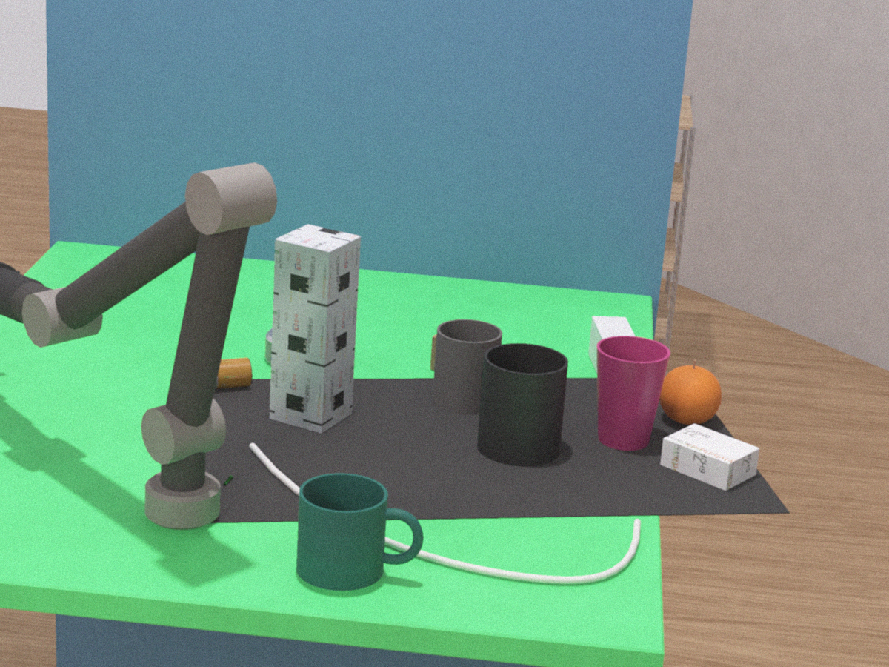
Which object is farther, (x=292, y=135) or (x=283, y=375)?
(x=292, y=135)

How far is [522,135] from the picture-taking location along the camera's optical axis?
7.779ft

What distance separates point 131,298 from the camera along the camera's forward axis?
2294 mm

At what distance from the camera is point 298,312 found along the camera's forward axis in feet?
6.237

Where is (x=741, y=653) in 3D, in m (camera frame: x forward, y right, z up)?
(3.250, 0.543, -0.585)

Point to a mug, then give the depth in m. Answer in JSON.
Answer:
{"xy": [521, 404], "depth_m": 1.864}

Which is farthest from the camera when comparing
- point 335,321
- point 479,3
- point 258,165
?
point 479,3

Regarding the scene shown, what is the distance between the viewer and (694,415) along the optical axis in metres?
1.994

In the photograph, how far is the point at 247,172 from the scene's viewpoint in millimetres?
1561

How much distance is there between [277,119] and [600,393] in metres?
0.701

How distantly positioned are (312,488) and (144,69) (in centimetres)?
93.5

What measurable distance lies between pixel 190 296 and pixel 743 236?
3.511 meters

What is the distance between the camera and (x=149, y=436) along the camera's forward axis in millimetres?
1694

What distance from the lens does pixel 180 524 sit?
1699 mm

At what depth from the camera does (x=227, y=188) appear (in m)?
1.537

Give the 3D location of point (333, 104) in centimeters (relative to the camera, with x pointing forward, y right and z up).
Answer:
(238.1, -15.0, 30.8)

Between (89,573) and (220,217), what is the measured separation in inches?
13.95
